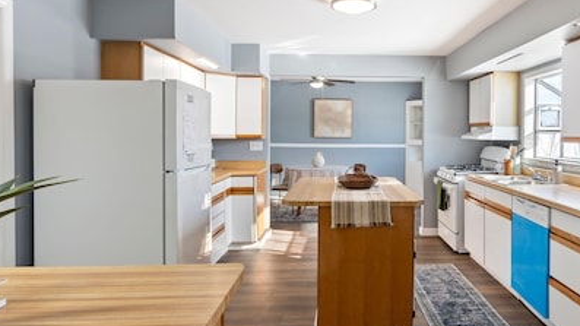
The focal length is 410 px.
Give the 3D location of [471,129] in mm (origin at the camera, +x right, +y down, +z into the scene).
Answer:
(2326, -428, 4911)

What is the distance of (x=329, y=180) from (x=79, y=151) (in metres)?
1.79

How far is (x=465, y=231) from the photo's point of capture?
163 inches

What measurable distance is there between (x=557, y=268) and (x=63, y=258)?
10.3ft

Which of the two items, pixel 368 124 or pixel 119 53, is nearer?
pixel 119 53

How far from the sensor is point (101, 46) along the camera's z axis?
3.58 metres

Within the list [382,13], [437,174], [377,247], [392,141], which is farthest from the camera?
[392,141]

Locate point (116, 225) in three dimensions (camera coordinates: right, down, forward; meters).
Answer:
(-1.10, 0.40, 2.91)

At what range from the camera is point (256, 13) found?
12.0ft

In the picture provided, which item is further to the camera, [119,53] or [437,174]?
[437,174]

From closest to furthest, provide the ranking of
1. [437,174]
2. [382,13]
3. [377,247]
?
[377,247], [382,13], [437,174]

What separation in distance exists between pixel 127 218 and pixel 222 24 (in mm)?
2102

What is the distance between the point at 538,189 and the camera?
2908mm

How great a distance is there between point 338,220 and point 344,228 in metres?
0.09

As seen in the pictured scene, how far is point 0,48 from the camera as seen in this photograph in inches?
104

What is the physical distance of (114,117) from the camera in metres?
2.85

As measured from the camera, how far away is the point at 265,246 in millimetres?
5042

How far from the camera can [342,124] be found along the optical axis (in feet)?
27.2

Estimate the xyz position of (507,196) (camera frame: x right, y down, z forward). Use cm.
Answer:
(175, 27, 306)

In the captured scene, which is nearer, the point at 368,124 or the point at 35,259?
the point at 35,259

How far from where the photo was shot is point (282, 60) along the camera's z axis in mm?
5422

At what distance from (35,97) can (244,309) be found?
2012 mm

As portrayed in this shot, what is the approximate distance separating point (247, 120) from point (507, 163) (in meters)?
3.04
